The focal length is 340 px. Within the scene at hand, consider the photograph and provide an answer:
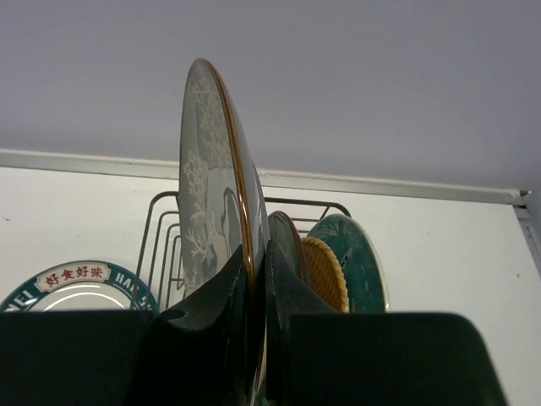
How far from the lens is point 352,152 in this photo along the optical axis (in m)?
0.559

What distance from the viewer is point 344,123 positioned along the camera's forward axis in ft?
1.623

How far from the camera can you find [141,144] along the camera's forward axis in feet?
1.721

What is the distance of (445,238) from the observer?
0.576m

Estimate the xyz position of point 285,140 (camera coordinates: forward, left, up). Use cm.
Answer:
(52.8, -2.1, 10.2)

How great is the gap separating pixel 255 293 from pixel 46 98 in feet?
1.584

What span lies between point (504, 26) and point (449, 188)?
33.3 cm

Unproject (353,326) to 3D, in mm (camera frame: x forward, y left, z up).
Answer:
(33, -8, -12)

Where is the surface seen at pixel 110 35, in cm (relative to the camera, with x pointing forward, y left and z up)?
(35.9, 17.6, 18.5)

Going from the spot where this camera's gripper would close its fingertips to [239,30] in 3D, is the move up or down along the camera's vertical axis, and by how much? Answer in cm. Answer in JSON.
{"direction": "up", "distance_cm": 20.8}

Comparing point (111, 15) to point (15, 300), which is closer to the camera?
point (111, 15)

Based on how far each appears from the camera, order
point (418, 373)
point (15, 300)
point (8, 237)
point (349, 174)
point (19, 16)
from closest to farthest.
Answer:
point (418, 373) → point (19, 16) → point (15, 300) → point (8, 237) → point (349, 174)

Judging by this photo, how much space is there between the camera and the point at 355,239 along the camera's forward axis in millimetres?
334

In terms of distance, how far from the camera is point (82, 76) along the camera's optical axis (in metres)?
0.406

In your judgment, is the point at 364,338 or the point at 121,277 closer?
the point at 364,338

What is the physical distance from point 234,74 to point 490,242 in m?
0.523

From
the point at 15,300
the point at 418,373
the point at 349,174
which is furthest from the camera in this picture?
the point at 349,174

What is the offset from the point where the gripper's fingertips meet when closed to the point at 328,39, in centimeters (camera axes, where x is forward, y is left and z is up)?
(22.1, -6.8, 20.4)

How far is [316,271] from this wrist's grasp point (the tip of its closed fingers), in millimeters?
227

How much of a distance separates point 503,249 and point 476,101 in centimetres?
28.7

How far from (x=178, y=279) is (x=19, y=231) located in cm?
23.4

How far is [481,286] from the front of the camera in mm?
543

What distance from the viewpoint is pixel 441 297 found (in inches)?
20.53

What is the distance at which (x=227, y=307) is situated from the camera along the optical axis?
0.254 ft

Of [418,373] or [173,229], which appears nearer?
[418,373]

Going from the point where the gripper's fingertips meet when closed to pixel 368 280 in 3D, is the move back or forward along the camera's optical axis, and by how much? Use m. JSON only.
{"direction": "forward", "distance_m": 0.153}

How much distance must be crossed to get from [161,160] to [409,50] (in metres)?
0.401
